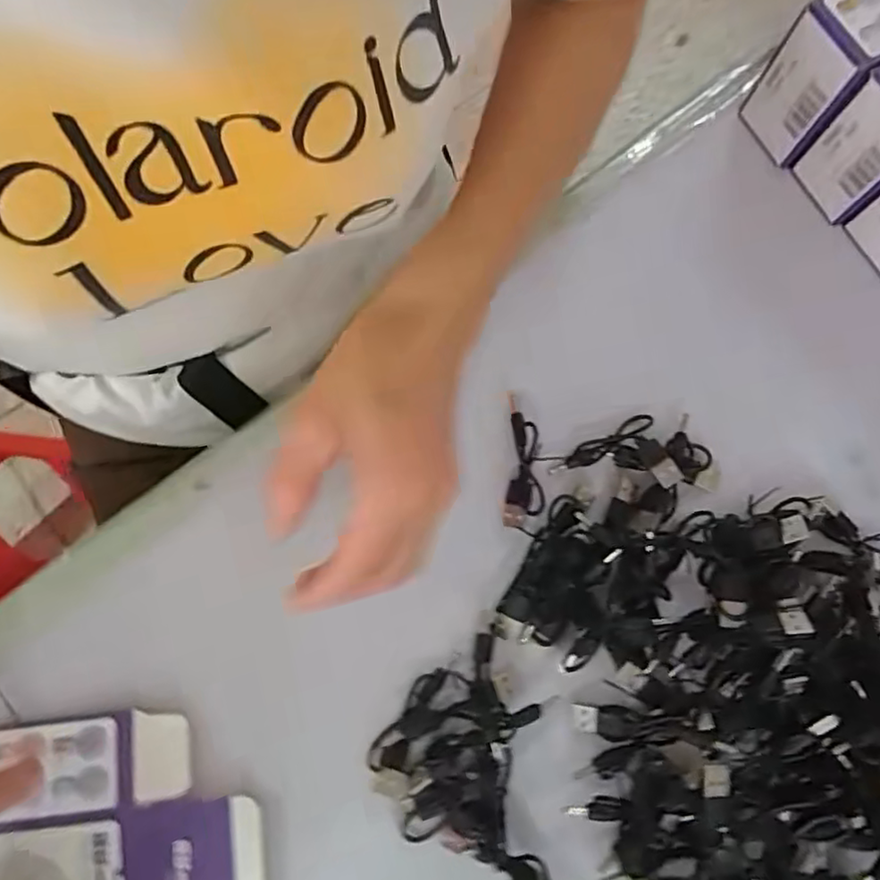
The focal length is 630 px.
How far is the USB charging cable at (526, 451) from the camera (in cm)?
34.0
